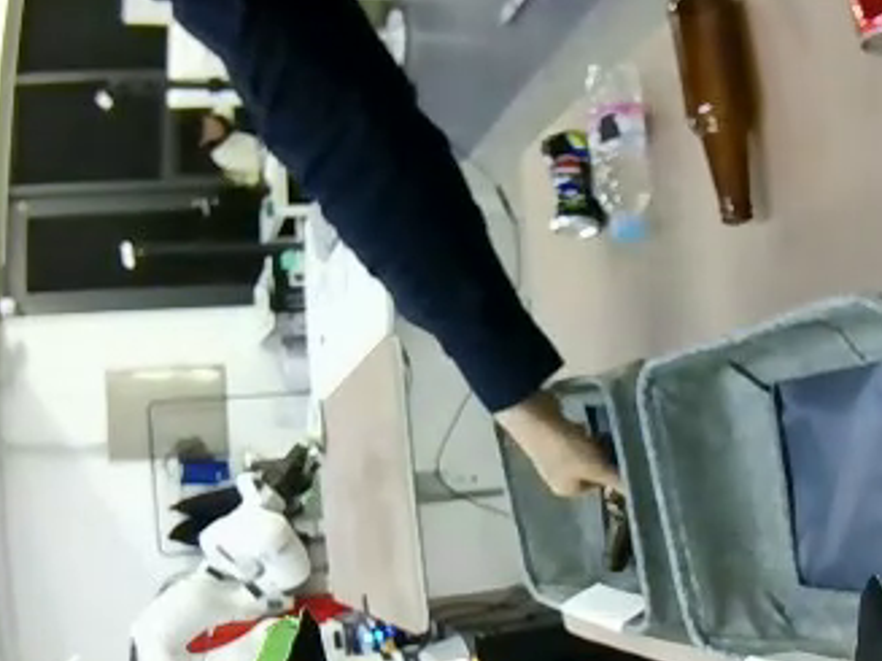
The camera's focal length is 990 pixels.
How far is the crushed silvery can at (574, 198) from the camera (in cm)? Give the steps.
Real span: about 11.4 cm
Opposite edges: (566, 130), (580, 237)
Apparent span = sqrt((580 - 566)^2 + (237 - 130)^2) = 108 px
Distance from the camera = focal length * real span / apparent span = 990 * 11.4 / 108 = 104.5 cm
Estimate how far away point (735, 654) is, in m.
0.666
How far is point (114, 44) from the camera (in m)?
5.210
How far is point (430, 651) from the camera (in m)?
1.984
